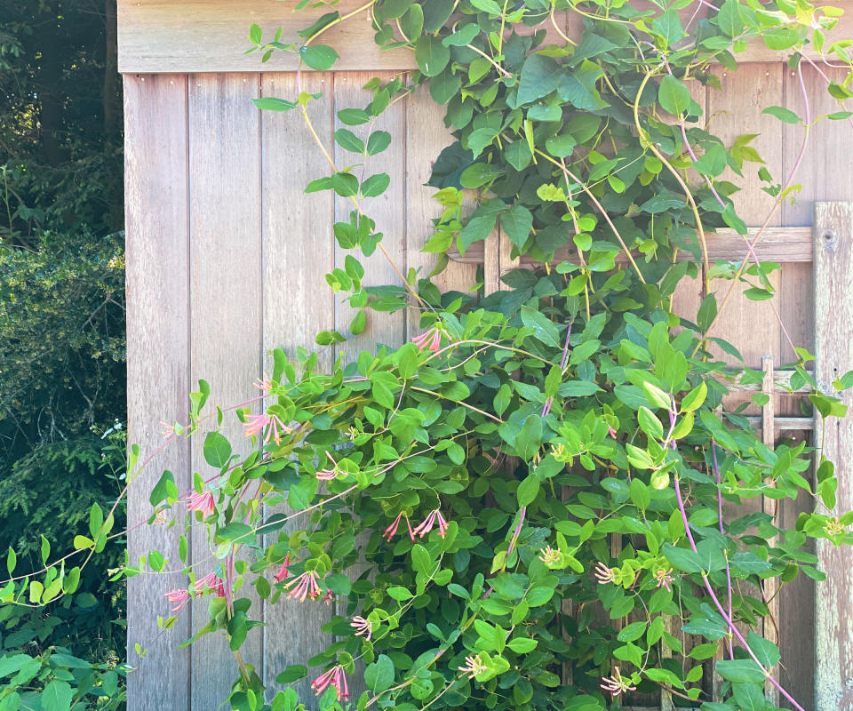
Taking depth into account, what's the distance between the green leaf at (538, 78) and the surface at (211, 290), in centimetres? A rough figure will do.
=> 69 cm
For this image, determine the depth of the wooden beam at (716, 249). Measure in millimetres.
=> 1758 mm
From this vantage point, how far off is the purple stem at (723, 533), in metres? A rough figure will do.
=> 1.58 m
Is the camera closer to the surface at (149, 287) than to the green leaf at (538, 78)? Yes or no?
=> no
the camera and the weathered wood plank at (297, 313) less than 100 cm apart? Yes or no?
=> no
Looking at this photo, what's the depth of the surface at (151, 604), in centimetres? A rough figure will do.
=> 182 cm
